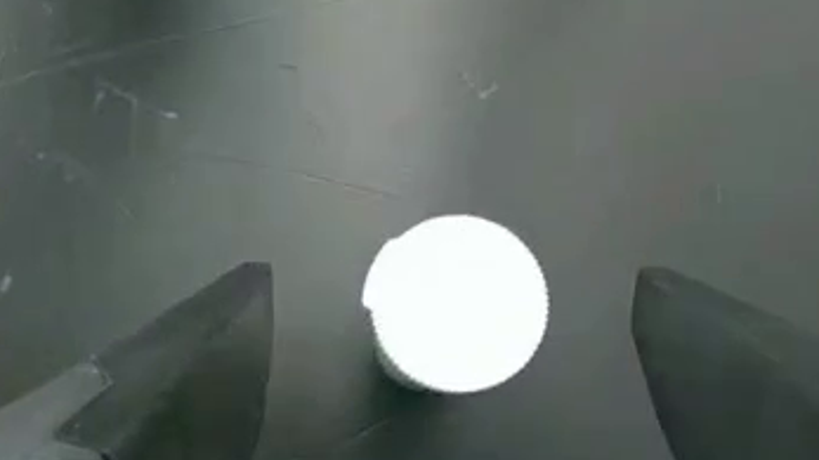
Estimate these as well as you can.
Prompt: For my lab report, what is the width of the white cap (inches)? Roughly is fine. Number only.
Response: 1

